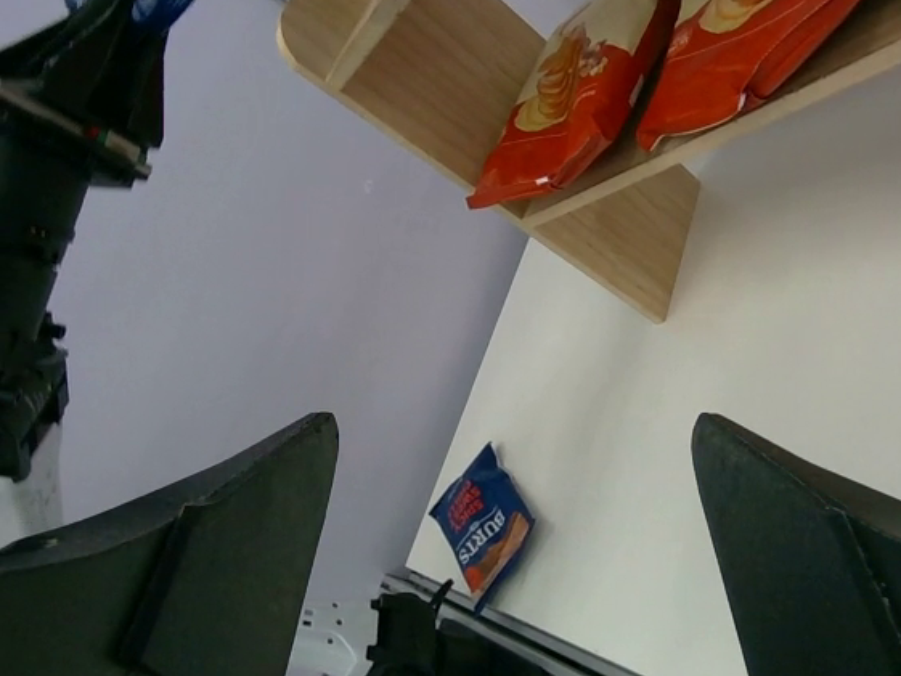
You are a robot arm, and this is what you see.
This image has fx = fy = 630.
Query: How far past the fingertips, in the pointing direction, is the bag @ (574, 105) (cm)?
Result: 36.9cm
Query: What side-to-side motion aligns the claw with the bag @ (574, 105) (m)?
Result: 0.045m right
